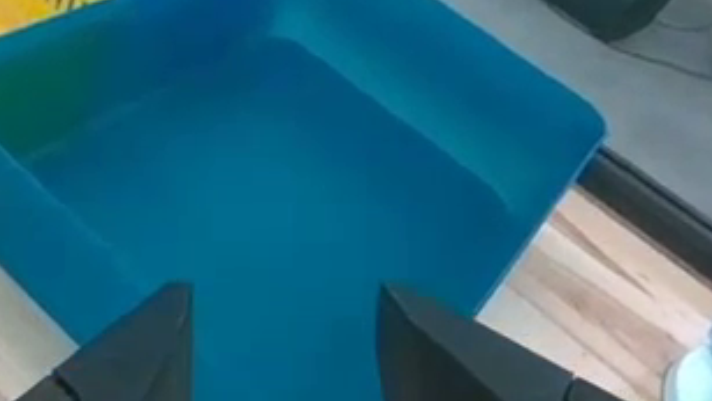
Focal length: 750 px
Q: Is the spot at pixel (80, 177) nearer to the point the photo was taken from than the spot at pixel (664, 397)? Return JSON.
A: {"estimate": true}
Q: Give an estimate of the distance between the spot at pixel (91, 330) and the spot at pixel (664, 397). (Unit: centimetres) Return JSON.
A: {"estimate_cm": 26.4}
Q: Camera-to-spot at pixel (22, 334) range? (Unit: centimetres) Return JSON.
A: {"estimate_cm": 25.4}
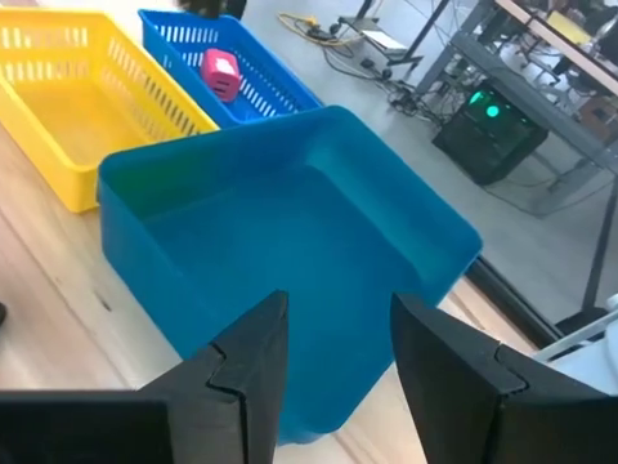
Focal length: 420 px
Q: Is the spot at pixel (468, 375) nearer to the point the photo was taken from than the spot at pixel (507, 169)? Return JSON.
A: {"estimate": true}
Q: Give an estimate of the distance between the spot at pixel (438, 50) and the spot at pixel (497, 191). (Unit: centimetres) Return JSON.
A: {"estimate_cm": 117.7}
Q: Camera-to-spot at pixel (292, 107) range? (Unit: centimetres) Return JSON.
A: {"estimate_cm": 42.2}
